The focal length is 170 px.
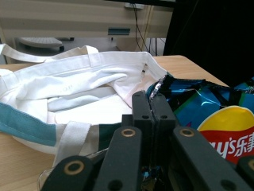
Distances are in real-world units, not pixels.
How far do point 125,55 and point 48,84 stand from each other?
0.174m

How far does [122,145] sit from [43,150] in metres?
0.220

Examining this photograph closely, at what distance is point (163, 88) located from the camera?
128 millimetres

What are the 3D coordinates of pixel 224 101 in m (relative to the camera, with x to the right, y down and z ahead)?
(0.072, 0.004, 0.127)

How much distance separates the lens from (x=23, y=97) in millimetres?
309

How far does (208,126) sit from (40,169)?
241mm

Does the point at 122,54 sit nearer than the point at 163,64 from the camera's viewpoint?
Yes

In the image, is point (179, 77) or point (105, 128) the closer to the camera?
point (105, 128)

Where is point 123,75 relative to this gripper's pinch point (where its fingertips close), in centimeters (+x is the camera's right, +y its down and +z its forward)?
(-1.9, -5.4, 27.9)

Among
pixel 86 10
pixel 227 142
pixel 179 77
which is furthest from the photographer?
pixel 86 10

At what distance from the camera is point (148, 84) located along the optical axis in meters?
0.395

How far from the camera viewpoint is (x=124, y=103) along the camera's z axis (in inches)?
15.03

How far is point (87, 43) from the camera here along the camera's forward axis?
2124 millimetres

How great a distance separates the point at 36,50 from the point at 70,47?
0.359 metres

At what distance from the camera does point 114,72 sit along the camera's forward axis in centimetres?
39.1

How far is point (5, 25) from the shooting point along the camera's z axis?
119.6 centimetres

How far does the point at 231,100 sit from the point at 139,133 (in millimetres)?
93

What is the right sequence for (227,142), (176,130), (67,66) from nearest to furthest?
(176,130)
(227,142)
(67,66)

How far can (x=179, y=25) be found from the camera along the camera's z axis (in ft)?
4.708

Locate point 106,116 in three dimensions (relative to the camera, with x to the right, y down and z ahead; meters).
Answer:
(-0.040, 0.042, 0.345)

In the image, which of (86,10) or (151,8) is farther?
(151,8)

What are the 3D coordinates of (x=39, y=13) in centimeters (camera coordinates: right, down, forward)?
(-63.0, -59.0, 123.5)

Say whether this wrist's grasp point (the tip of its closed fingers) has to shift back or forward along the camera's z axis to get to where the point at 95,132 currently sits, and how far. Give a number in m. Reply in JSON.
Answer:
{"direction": "forward", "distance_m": 0.082}

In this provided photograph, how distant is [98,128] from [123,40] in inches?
76.48

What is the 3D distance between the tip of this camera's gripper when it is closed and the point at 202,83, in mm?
51

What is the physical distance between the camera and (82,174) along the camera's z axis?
0.053 metres

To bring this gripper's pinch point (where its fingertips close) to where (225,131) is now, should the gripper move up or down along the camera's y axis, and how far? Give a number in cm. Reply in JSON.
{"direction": "down", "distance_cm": 1.9}
